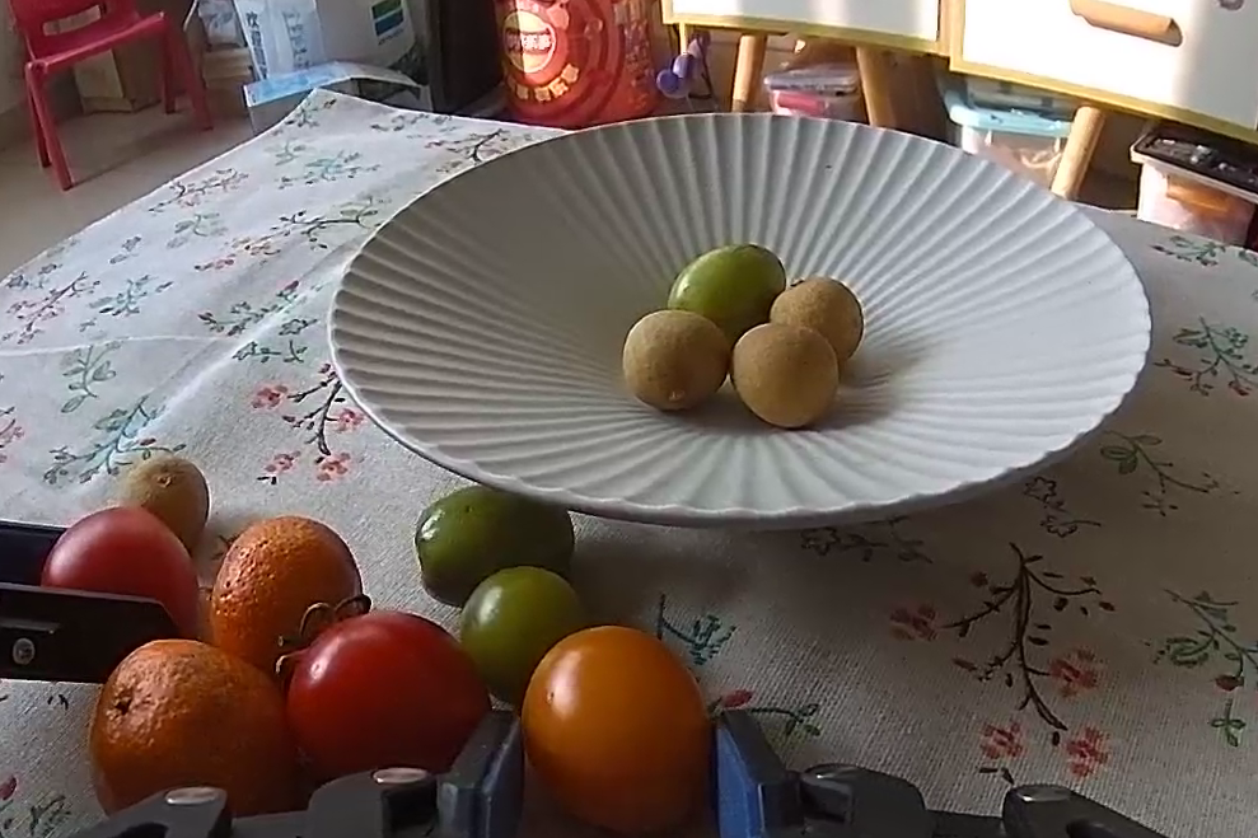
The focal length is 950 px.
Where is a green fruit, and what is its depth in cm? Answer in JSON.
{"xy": [728, 289], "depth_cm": 24.4}
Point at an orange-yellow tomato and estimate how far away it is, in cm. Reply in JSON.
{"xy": [617, 725], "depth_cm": 13.2}
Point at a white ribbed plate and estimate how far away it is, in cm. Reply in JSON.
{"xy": [496, 312], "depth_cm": 25.1}
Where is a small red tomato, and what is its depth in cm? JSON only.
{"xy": [384, 693], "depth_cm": 15.2}
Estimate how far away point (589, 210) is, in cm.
28.6
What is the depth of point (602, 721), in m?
0.13
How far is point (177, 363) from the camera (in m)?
0.29
